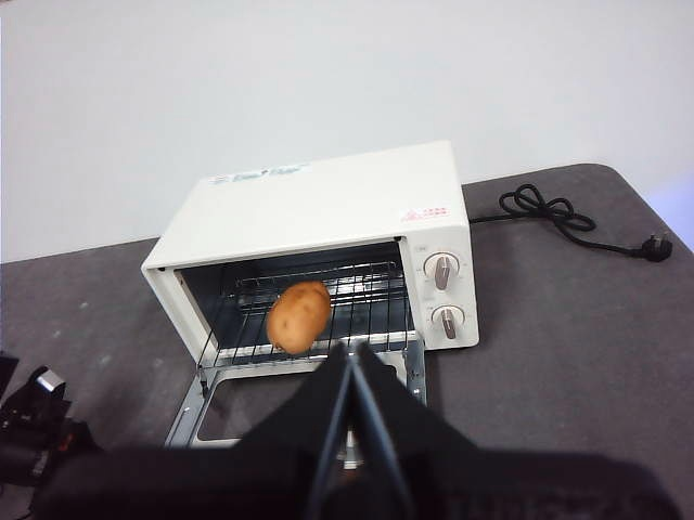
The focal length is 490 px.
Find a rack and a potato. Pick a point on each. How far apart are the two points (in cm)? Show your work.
Rack: pixel (370, 300), depth ≈ 65.2 cm
Potato: pixel (299, 313), depth ≈ 54.2 cm
Offset in the image plane ≈ 8.2 cm
Depth offset = 65.2 − 54.2 = 11.0 cm
Distance = √(offset in the image plane² + depth offset²) = √(8.2² + 11.0²) = 13.7 cm
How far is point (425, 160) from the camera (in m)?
0.615
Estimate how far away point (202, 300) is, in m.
0.586
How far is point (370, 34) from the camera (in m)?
0.785
